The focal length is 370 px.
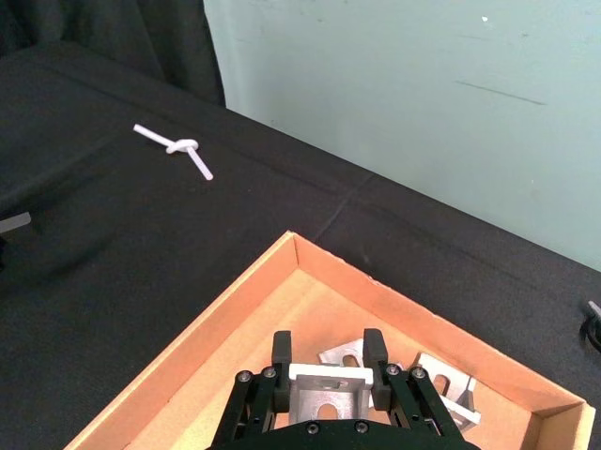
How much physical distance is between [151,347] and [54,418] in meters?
0.067

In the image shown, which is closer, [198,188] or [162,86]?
[198,188]

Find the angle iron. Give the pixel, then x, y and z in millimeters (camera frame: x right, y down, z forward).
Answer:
(327, 397), at (11, 69, 147)

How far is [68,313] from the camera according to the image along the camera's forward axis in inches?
10.88

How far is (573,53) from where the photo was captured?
1.451ft

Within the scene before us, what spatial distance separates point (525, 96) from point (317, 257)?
0.431 meters

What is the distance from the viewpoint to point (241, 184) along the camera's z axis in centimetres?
36.0

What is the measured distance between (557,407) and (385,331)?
0.102m

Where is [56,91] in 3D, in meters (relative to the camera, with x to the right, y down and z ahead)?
(-0.323, -0.179, 0.487)

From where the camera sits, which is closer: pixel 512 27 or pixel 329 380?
pixel 329 380

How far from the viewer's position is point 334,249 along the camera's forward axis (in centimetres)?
30.5

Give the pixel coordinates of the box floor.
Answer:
(235, 367)

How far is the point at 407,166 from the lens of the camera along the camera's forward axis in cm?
71.0

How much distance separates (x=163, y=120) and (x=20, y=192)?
0.165 m

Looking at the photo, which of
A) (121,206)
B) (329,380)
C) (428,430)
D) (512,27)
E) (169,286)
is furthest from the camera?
(512,27)

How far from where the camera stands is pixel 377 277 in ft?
0.941

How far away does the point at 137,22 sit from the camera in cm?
64.7

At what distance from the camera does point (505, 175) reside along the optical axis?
1.962 ft

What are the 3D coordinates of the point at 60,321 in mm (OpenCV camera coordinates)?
(-178, 71, 272)
